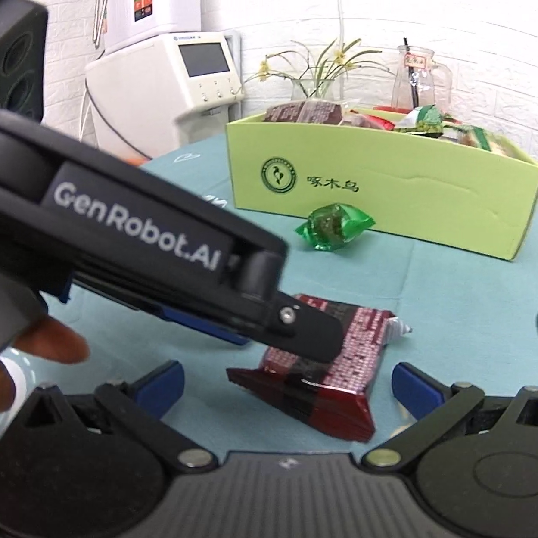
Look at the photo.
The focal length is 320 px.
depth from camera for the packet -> 0.128 m.
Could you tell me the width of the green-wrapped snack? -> 0.049 m.
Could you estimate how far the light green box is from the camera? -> 0.251 m.
